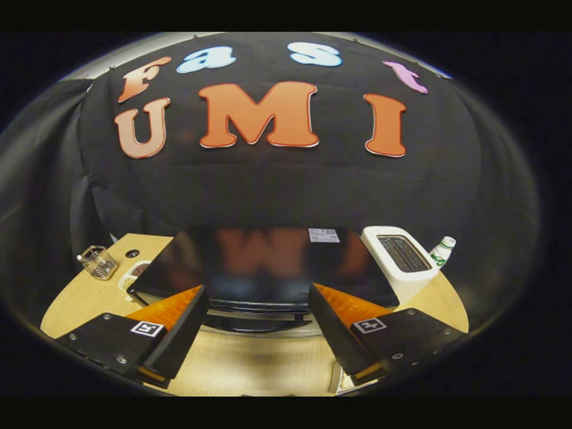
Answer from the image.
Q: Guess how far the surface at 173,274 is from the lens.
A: Around 23.1 centimeters.
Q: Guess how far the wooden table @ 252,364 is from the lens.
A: Around 24.0 centimeters.
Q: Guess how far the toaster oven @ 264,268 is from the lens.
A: Around 26.0 centimeters.
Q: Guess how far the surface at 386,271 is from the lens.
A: Around 30.6 centimeters.
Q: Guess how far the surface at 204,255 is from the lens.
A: Around 28.2 centimeters.
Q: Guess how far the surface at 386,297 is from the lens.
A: Around 20.1 centimeters.
